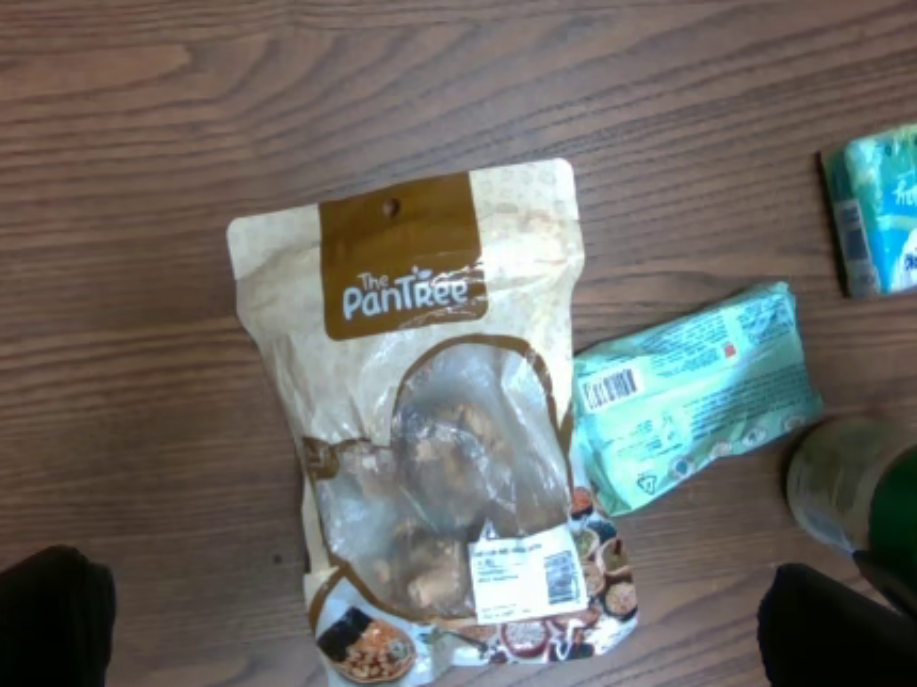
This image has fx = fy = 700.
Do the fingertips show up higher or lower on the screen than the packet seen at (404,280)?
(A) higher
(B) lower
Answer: B
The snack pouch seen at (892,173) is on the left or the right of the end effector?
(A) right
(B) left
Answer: A
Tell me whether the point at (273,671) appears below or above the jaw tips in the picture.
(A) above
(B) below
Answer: B
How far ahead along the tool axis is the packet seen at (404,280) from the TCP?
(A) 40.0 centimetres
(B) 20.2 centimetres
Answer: B
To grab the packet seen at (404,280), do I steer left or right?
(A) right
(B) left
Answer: B
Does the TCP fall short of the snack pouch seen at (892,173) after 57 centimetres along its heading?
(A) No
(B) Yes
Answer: A
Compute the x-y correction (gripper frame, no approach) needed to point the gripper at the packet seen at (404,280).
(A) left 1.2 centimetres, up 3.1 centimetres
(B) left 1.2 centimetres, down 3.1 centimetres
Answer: B
